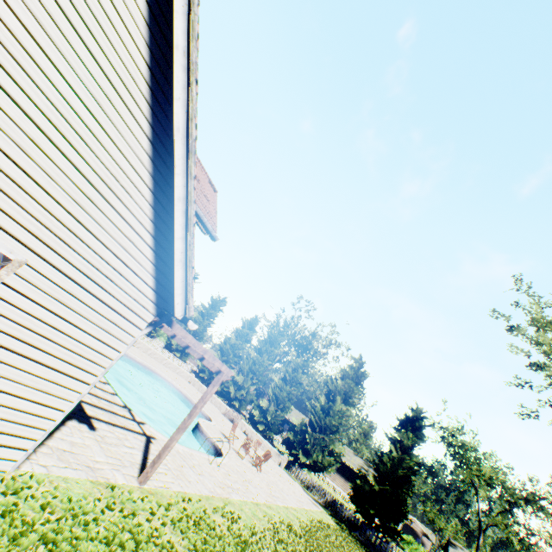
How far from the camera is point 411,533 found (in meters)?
75.8

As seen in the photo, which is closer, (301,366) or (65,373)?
(65,373)

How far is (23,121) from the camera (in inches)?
128

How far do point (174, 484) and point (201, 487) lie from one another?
1.46 metres

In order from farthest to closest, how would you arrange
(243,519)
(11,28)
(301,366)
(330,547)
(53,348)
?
(301,366), (330,547), (243,519), (53,348), (11,28)

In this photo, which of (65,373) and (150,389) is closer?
(65,373)

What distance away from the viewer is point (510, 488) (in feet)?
113

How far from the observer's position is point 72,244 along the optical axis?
396 cm

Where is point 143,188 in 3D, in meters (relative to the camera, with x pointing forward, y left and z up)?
(4.46, 2.14, 1.41)

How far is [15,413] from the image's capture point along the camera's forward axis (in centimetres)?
402

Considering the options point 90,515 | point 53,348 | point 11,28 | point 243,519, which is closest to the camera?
point 11,28

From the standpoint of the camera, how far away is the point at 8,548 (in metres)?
3.16

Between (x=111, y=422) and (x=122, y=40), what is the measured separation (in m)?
9.29

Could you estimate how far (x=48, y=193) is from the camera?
3.60m

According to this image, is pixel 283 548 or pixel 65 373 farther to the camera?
pixel 283 548

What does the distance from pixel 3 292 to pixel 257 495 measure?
42.8ft

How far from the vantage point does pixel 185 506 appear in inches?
281

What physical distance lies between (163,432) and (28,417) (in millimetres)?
18743

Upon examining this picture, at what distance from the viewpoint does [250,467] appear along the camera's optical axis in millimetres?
16203

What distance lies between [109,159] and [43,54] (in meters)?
1.22

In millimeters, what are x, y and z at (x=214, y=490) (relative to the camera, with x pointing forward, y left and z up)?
(9234, 2063, -7171)

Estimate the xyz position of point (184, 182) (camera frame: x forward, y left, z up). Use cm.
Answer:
(451, 150, 153)

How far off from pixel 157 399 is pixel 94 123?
24987mm
